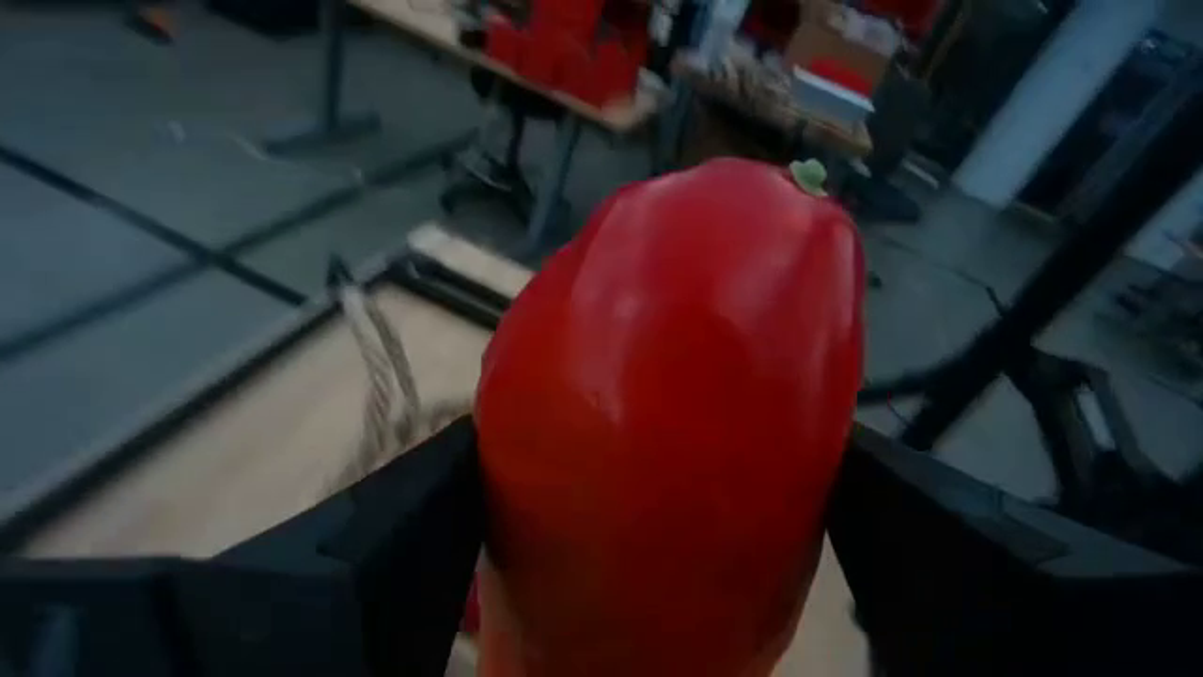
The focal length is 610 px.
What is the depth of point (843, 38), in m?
2.741
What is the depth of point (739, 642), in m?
0.092
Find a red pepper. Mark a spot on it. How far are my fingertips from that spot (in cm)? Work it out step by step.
Where the fingertips would meet: at (663, 451), depth ≈ 11.0 cm
Red pepper: at (670, 378), depth ≈ 7.8 cm
Forward = object depth - fingertip depth = 7.8 - 11.0 = -3.2 cm
Right of the fingertips ≈ -0.2 cm
Down from the fingertips ≈ -1.5 cm
Straight-line distance = sqrt(forward^2 + right^2 + down^2) = sqrt((-3.2)^2 + (-0.2)^2 + (-1.5)^2) = 3.5 cm
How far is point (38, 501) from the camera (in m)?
0.477
